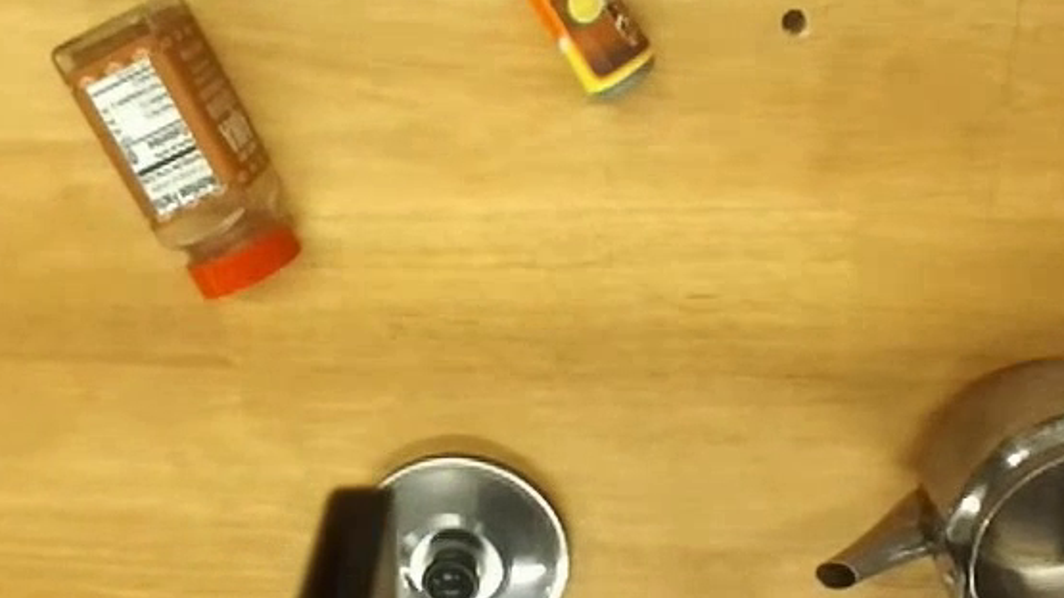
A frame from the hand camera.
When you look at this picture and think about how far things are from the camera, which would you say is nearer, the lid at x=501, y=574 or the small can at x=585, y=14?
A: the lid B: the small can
B

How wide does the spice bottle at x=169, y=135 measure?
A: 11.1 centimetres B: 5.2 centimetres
B

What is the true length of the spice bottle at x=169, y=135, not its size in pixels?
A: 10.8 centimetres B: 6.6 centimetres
A

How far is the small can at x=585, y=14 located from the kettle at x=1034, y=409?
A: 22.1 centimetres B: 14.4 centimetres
A

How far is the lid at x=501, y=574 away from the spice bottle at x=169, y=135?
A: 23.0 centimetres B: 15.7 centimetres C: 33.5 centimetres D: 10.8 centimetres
A

